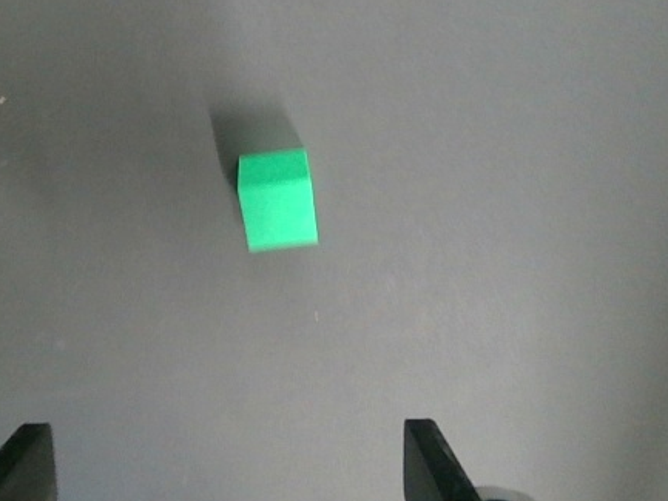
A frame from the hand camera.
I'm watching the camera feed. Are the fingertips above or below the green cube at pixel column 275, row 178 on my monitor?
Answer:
The fingertips appear below the green cube at pixel column 275, row 178 in the image.
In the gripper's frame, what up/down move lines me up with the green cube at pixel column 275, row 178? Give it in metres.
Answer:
Move the gripper 0.08 m up.
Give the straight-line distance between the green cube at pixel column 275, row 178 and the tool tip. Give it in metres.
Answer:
My estimate: 0.16 m.
